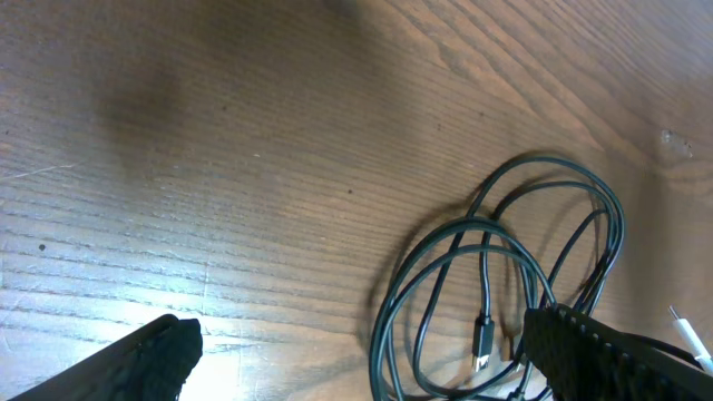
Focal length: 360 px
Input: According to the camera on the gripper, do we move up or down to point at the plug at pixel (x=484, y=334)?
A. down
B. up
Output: A.
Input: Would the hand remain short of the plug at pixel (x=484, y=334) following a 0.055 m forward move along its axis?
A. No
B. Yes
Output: B.
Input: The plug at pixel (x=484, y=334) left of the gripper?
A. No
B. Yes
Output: A.
